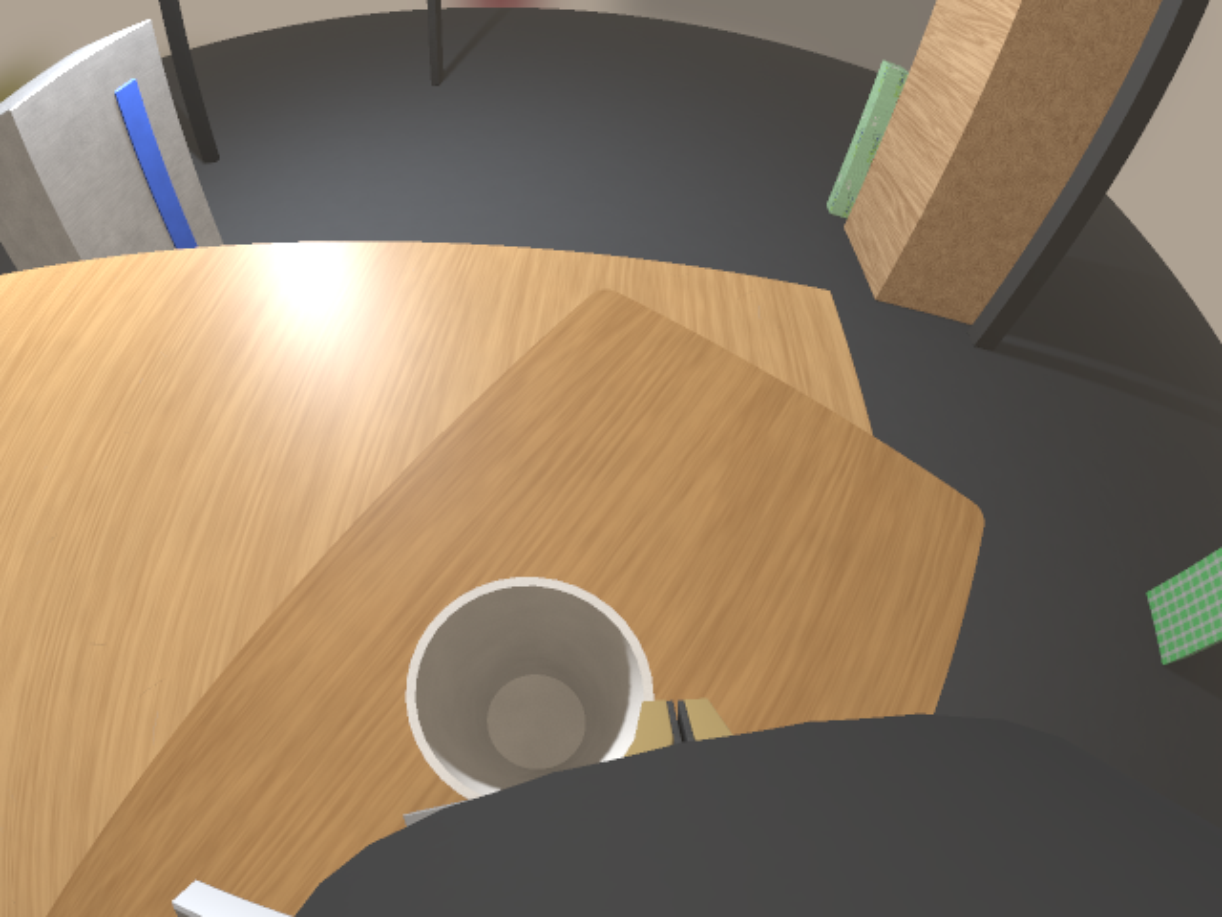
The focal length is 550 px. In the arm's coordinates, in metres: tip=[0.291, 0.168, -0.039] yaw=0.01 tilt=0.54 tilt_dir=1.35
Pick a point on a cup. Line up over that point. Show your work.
Cup: at (524, 684)
Spot straight below the gripper: (638, 747)
Error right in the picture ≈ -0.039 m
Error up in the picture ≈ 0.033 m
Picture right, in the arm's axes = (cos(yaw), sin(yaw)) = (cos(0.01), sin(0.01)) = (1.000, 0.010)
Picture up, in the arm's axes = (-sin(yaw), cos(yaw)) = (-0.010, 1.000)
Move = error right * picture right + error up * picture up = -0.039 * (1.000, 0.010) + 0.033 * (-0.010, 1.000) = (-0.039, 0.033) m
Target = tip + move = (0.291, 0.168) + (-0.039, 0.033) = (0.252, 0.201) m
Distance to move = sqrt((-0.039)^2 + 0.033^2) = 0.051 m
Lined up already (within 0.02 m)? 0.051 >= 0.02, so no
